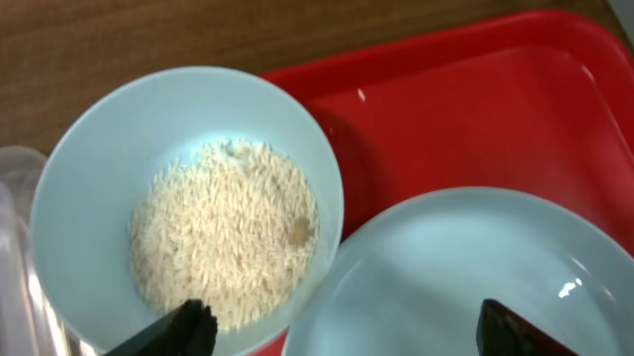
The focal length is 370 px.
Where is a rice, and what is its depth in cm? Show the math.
Pixel: (224, 223)
Edges: (136, 209), (312, 254)
Apparent size = √((312 - 136)² + (254 - 209)²) = 182 px
Real size ≈ 9.1 cm
Depth = focal length · real size / apparent size = 370 · 9.1 / 182 = 18.5 cm
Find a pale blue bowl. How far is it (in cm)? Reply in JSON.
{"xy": [183, 107], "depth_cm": 16.7}
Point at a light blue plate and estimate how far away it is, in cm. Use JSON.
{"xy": [465, 245], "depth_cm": 19.0}
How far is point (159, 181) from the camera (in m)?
0.183
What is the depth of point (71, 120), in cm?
20.1
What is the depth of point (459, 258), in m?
0.188
